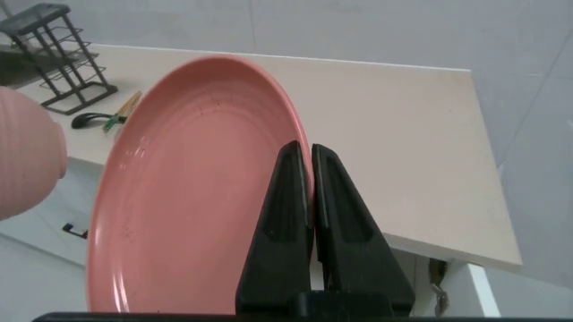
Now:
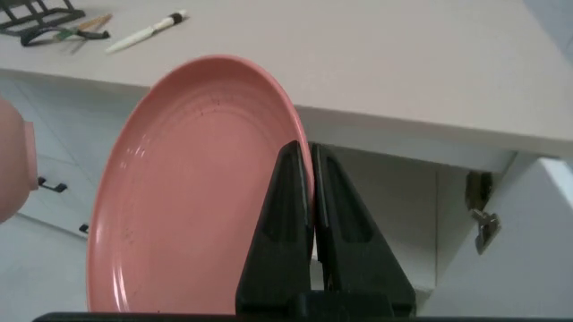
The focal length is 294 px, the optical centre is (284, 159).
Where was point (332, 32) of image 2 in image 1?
[328, 124]
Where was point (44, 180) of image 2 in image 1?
[72, 226]
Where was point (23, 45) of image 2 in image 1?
[73, 127]
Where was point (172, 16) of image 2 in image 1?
hidden
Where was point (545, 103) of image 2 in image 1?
[478, 215]
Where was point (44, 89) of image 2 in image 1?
[93, 170]
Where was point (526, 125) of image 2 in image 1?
[462, 238]
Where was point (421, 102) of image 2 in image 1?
[391, 212]
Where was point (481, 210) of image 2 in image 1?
[437, 286]
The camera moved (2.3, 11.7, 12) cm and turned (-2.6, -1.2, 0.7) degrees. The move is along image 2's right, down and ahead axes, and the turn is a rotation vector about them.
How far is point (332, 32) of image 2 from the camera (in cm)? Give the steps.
Same point in image 1: (328, 124)
Lens distortion: small
Without the rotation = (328, 124) rotated by (2.6, 1.2, -0.7) degrees = (334, 110)
Disparity in y = 110 - 32 = 78 px
Pixels from centre = 110 - 159 = -49 px
Depth = (focal length × move down - pixels from centre × move ahead) / disparity = (294 × 11.7 - (-49) × 12) / 78 = (3439.8 - (-588)) / 78 = 4027.8 / 78 = 51.6 cm
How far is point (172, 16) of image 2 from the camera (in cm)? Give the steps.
Same point in image 1: hidden, so can't triangulate
Depth by eye ≈ 56.3 cm
